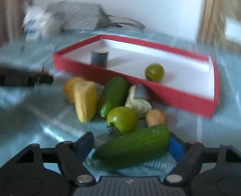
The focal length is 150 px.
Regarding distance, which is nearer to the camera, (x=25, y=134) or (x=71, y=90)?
(x=25, y=134)

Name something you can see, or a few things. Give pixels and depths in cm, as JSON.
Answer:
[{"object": "green cucumber", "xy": [134, 150], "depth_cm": 11.7}, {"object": "small tan fruit", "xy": [156, 118], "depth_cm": 17.2}, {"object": "yellow wedge", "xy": [85, 101], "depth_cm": 16.9}, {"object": "green tomato", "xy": [122, 120], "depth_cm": 16.1}, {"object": "red box", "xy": [175, 95], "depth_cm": 20.1}]

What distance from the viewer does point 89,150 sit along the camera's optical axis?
115 millimetres

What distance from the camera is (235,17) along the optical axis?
478 millimetres

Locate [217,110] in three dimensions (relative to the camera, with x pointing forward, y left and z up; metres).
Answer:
(0.213, -0.158, -0.021)

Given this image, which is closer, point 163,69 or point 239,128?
point 239,128

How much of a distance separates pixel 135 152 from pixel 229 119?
17.8cm

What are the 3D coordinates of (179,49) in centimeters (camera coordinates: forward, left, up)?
(34.1, -14.2, 11.9)

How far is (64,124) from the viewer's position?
0.609 ft

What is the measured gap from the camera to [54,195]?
44 millimetres

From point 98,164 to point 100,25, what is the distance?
600mm

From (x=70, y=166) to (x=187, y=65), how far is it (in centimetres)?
34.3

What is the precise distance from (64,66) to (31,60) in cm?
15.1

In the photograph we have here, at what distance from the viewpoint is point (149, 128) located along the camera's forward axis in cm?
13.3

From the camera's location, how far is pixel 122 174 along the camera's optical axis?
5.12 inches

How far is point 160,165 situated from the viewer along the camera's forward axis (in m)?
0.143

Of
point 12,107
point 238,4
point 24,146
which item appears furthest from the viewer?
point 238,4

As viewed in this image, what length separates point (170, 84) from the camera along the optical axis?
262 millimetres
